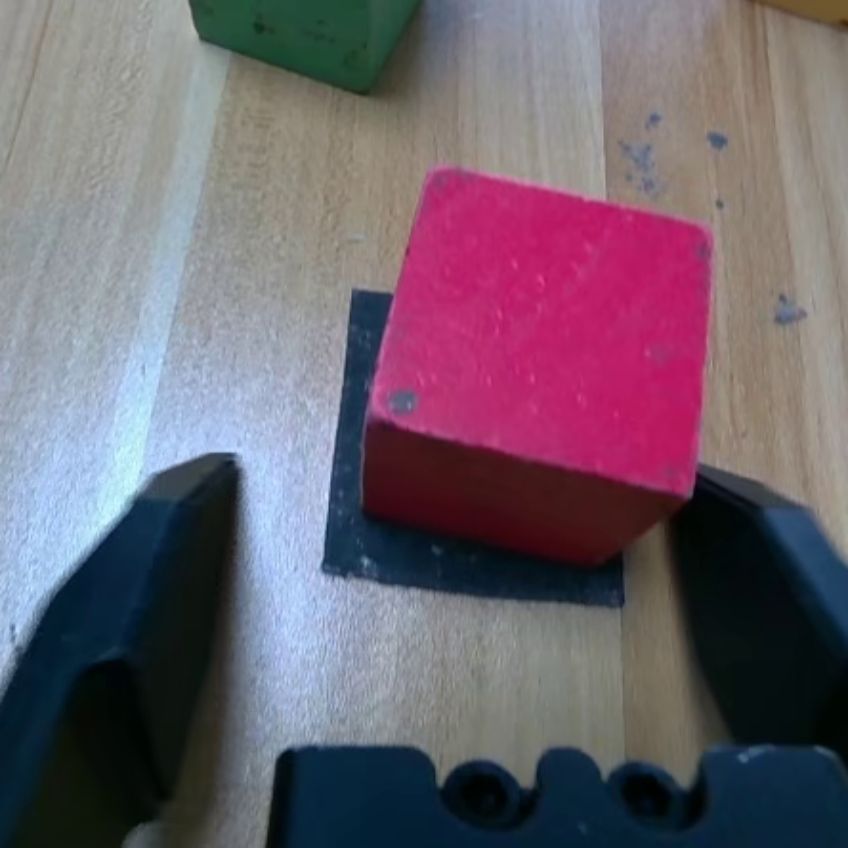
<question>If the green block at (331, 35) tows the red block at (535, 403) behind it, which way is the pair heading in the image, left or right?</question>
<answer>left</answer>
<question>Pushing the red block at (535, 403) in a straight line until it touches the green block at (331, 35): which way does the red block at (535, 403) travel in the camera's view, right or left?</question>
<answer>left</answer>
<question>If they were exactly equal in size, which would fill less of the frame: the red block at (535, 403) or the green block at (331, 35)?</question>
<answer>the green block</answer>
